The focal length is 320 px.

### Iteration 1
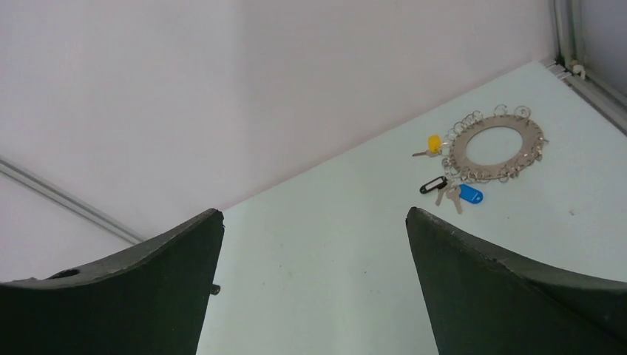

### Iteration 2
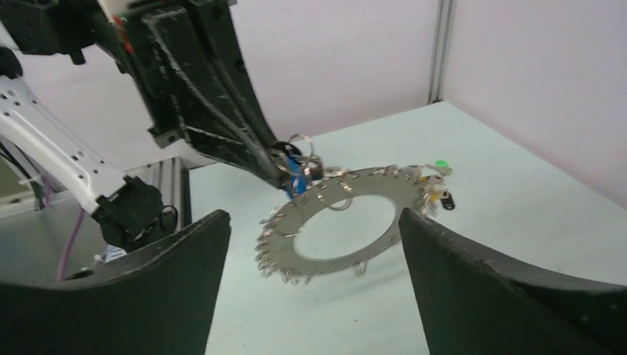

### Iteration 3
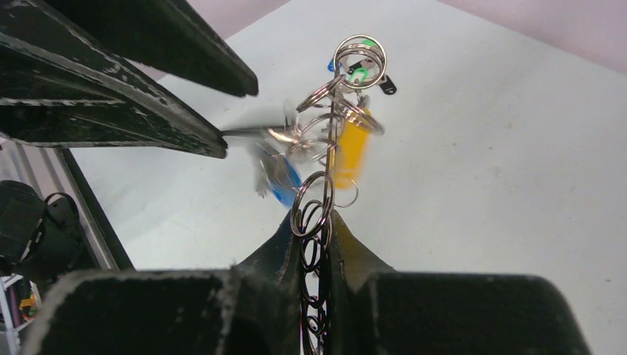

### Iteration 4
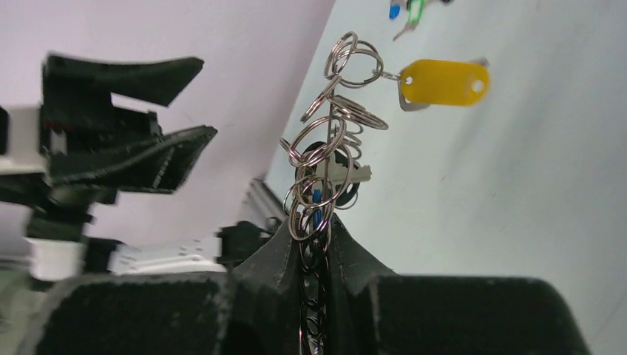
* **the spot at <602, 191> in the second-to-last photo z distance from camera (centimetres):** 38.1
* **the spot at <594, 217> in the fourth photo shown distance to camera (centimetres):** 27.6
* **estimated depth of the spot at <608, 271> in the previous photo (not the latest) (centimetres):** 33.5
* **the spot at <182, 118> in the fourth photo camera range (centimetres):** 75.0
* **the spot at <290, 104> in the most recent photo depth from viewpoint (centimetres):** 85.9
